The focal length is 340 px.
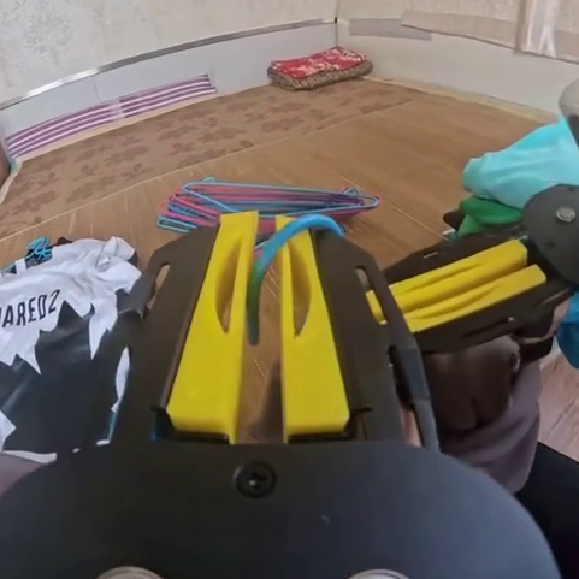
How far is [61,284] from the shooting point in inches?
27.55

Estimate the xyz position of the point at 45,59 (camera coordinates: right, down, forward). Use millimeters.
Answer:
(-1505, -1317, 1392)

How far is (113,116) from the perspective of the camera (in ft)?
5.845

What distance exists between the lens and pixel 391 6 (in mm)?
1675

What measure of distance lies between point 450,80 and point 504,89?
0.358 m

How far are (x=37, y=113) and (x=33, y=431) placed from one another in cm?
205.3

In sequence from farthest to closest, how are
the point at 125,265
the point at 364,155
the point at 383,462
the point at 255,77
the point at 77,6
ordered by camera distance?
the point at 255,77 → the point at 77,6 → the point at 364,155 → the point at 125,265 → the point at 383,462

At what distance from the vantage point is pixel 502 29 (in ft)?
3.903

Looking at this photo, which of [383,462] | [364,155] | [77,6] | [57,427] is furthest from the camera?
[77,6]

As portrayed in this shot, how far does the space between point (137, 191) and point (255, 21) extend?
1720 mm

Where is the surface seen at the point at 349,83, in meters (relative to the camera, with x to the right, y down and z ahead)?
(0.416, -1.312, 1.911)

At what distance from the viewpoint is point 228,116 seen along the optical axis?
1682 millimetres

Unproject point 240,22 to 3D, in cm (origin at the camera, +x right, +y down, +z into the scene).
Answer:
(-32.4, -180.2, 181.6)

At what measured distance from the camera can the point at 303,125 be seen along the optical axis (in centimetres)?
140.2

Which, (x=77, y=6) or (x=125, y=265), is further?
(x=77, y=6)

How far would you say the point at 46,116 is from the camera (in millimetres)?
1594

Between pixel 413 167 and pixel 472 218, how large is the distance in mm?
537

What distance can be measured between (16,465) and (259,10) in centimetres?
265.1

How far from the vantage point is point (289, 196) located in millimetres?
803

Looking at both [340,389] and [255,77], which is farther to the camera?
[255,77]

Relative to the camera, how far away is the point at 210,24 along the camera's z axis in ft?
5.712

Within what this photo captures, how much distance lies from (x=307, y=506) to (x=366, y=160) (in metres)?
1.162
